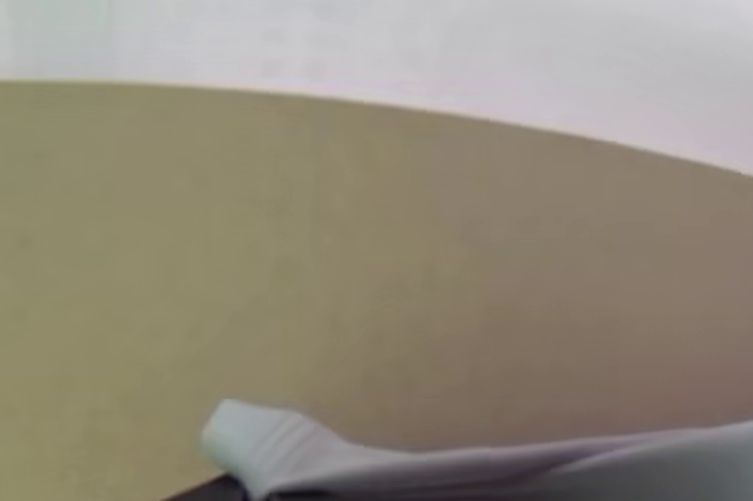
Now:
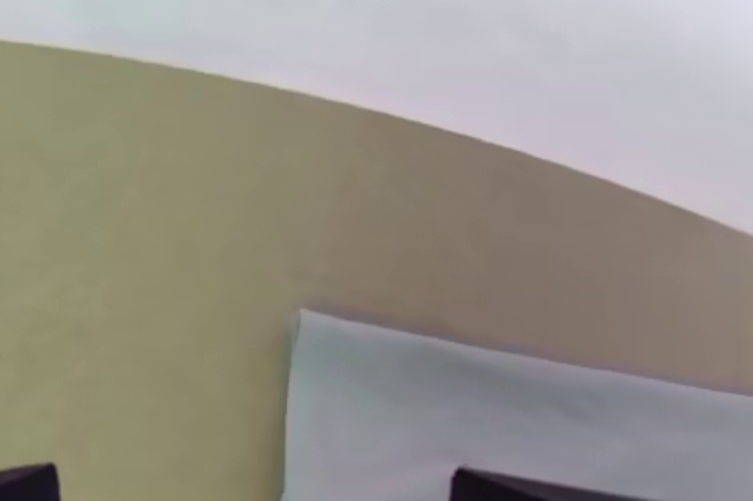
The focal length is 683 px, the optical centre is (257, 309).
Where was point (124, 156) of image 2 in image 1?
[57, 139]
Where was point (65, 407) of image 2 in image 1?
[11, 294]
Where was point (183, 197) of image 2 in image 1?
[105, 158]
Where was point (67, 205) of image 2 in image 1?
[12, 172]
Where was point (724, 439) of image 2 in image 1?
[637, 284]
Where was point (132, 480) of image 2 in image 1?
[67, 336]
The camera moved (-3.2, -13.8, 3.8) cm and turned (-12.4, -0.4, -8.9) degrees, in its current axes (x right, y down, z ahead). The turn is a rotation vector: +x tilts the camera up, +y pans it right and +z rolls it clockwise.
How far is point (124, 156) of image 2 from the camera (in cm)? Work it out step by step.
Match in image 1: (57, 139)
Lens distortion: too large to triangulate
Estimated depth ≈ 35.4 cm
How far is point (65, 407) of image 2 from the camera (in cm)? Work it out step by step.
Match in image 1: (11, 294)
Lens distortion: too large to triangulate
Estimated depth ≈ 27.9 cm
